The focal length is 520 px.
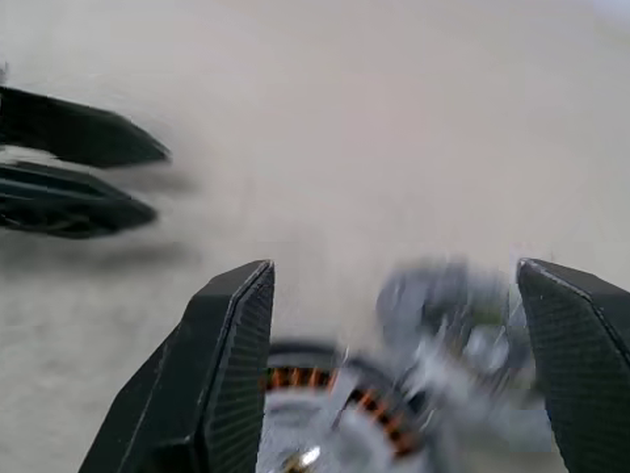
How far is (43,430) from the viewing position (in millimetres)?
178

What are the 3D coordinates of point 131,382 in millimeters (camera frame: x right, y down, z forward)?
(-24, 19, 69)

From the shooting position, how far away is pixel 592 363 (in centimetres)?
7.2

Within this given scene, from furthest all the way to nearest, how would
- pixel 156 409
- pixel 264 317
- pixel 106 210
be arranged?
1. pixel 106 210
2. pixel 264 317
3. pixel 156 409

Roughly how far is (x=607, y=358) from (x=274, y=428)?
11.5cm

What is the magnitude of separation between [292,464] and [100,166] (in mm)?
172

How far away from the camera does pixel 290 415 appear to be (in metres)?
0.17

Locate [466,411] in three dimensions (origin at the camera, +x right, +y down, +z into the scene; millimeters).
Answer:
(49, 57, 168)

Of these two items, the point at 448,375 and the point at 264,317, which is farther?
the point at 448,375

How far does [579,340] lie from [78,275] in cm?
20.4

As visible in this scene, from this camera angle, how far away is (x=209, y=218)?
25.6cm

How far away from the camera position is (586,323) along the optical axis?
0.246 feet

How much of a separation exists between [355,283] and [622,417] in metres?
0.17

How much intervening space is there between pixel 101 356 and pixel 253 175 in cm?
12.5

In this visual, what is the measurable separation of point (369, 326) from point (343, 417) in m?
0.06

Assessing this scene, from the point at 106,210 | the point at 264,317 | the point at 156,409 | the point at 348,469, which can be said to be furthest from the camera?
the point at 106,210

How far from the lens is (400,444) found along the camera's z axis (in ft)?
0.53

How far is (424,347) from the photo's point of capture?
0.19 metres

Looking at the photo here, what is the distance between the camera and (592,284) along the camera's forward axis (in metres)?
0.08

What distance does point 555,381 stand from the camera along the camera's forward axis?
0.09 m

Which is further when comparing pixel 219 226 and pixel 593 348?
pixel 219 226

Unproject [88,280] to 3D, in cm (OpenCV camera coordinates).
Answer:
(-9.6, 1.9, 22.3)

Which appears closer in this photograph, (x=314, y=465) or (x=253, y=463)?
(x=253, y=463)
